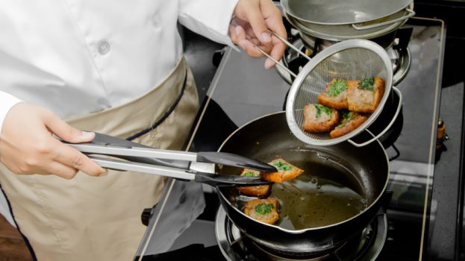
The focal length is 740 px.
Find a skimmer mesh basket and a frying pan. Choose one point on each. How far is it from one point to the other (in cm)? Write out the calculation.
Skimmer mesh basket: at (330, 70), depth ~ 105.6 cm
Frying pan: at (292, 149), depth ~ 106.2 cm
Difference in the image plane ~ 12.6 cm
Depth difference = 106.2 - 105.6 = 0.6 cm
Distance = sqrt(difference in the image plane**2 + depth difference**2) = sqrt(12.6**2 + 0.6**2) = 12.6 cm
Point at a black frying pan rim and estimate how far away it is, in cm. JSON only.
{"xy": [306, 229], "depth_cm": 83.8}
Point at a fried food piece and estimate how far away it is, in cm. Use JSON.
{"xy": [282, 171], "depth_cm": 95.0}
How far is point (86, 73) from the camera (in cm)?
102.1
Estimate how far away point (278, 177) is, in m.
0.924
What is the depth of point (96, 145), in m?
0.887
